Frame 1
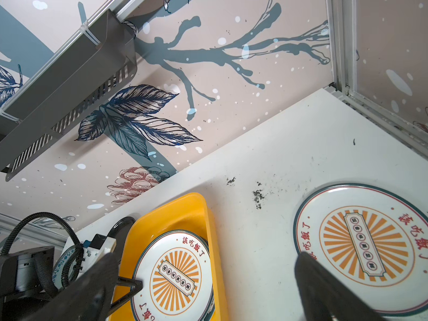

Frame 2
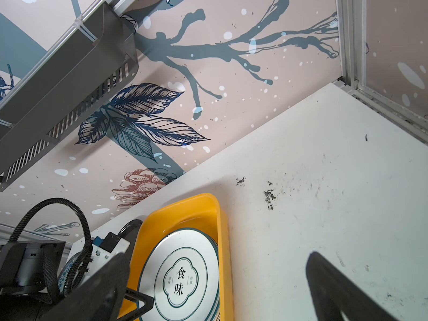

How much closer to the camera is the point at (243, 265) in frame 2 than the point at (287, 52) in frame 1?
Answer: 10.1 centimeters
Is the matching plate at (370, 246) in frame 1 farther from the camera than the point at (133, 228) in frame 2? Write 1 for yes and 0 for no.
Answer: 0
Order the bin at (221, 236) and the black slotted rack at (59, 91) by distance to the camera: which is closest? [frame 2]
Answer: The black slotted rack
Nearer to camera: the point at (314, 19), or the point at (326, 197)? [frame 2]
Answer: The point at (326, 197)
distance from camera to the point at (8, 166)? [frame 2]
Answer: Approximately 33.7 centimeters
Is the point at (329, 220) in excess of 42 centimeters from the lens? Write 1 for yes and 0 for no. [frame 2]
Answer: 0
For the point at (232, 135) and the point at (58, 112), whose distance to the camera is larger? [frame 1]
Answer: The point at (232, 135)
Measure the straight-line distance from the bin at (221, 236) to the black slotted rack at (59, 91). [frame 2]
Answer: Approximately 34.0 centimeters
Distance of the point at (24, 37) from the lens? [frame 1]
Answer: Approximately 35.8 centimeters
